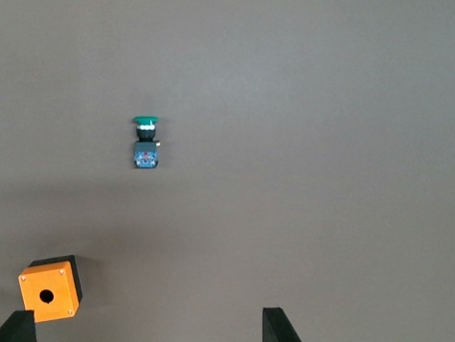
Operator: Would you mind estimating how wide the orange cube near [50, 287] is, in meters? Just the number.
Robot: 0.084
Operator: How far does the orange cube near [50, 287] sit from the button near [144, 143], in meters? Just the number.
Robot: 0.262
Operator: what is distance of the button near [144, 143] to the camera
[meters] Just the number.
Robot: 0.586
